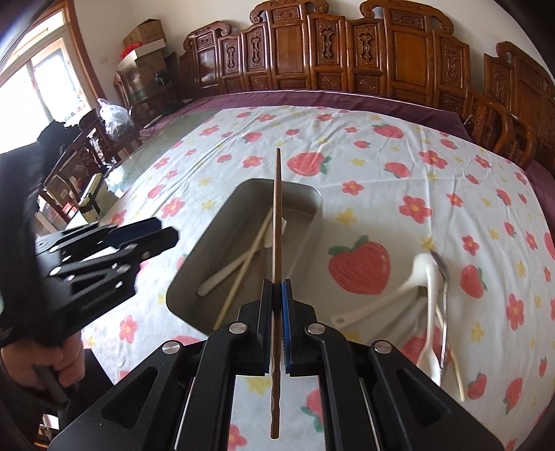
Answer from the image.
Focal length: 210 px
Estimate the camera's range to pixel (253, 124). 0.551 m
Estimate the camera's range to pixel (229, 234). 0.296 m
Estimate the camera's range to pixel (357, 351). 0.072 m
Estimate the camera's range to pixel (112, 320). 0.252 m
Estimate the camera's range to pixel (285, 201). 0.305 m
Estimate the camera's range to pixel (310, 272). 0.254 m
